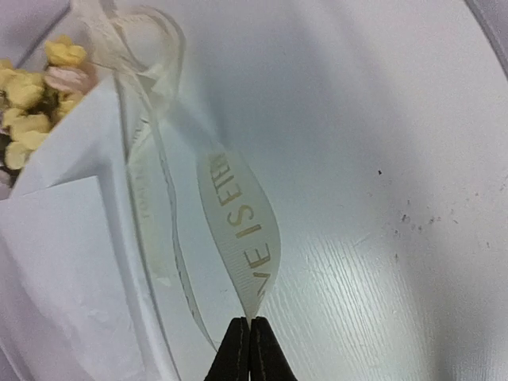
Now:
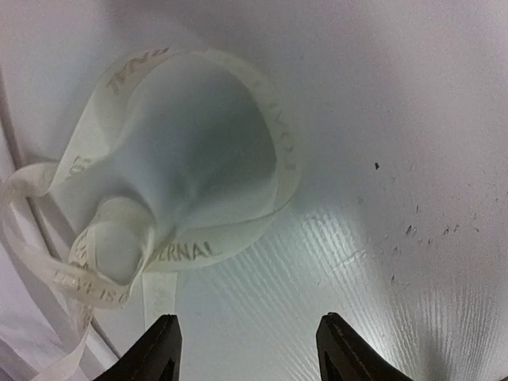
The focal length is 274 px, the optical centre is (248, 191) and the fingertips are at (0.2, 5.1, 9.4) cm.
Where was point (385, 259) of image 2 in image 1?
[389, 239]
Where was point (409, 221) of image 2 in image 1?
[403, 212]
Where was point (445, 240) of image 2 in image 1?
[431, 228]
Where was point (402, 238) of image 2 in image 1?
[399, 224]
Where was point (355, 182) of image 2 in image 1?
[365, 182]
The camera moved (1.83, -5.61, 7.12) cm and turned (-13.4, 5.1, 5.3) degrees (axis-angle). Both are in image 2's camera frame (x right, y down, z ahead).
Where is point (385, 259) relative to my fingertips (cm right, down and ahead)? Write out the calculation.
In image 1: (389, 239)
Lens distortion: large, but it mostly cancels out here
Corrected for the turn = (389, 239) rotated by (13.4, -5.1, -5.3) degrees = (359, 162)
Disparity in y = 162 - 259 = -97 px
Pixels from centre = 162 - 191 = -29 px
Depth = (focal length · move down - pixels from centre · move ahead) / disparity = (274 · (-5.61) - (-29) · 7.12) / (-97) = (-1537.14 - (-206.48)) / (-97) = -1330.66 / (-97) = 13.7 cm
Right of the camera ≈ 7.7 cm
Down from the camera ≈ 3.9 cm
Offset = (right, down, depth) - fingertips = (7.7, 3.9, 13.7) - (0.2, 5.1, 9.4) = (7.5, -1.2, 4.3) cm
If I closed now, would that point be between the fingertips? no
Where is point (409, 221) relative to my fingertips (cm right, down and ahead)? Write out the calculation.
In image 1: (403, 212)
Lens distortion: large, but it mostly cancels out here
Corrected for the turn = (403, 212) rotated by (13.4, -5.1, -5.3) degrees = (373, 135)
Disparity in y = 135 - 221 = -86 px
Pixels from centre = 135 - 191 = -56 px
Depth = (focal length · move down - pixels from centre · move ahead) / disparity = (274 · (-5.61) - (-56) · 7.12) / (-86) = (-1537.14 - (-398.72)) / (-86) = -1138.42 / (-86) = 13.2 cm
Right of the camera ≈ 8.8 cm
Down from the camera ≈ 1.7 cm
Offset = (right, down, depth) - fingertips = (8.8, 1.7, 13.2) - (0.2, 5.1, 9.4) = (8.6, -3.4, 3.8) cm
If I closed now, would that point be between the fingertips? no
